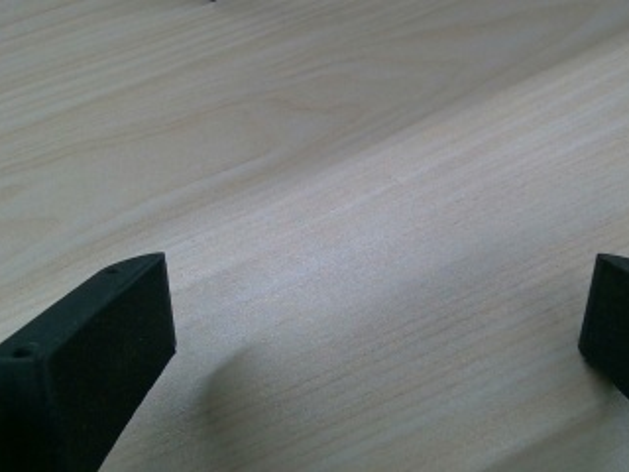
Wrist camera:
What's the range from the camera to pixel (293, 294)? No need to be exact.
6 inches.
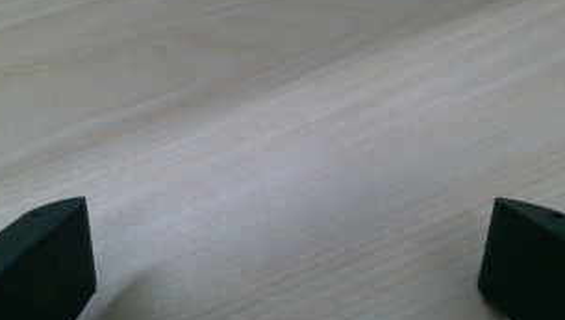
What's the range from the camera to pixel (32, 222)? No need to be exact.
3 inches.
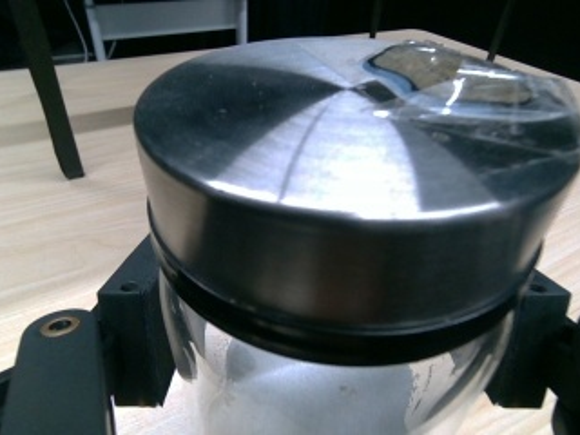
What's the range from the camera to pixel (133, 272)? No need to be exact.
3 inches.
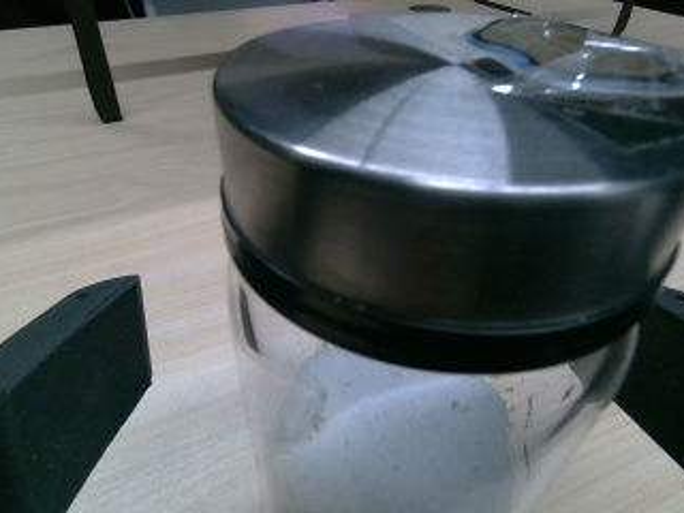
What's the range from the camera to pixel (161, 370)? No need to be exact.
6 inches.
